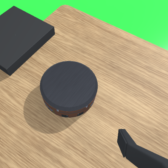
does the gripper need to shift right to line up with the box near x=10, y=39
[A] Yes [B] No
B
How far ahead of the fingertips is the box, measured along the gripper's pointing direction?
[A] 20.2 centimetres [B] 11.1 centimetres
A
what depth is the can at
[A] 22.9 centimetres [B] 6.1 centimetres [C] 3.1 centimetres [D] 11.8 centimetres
A
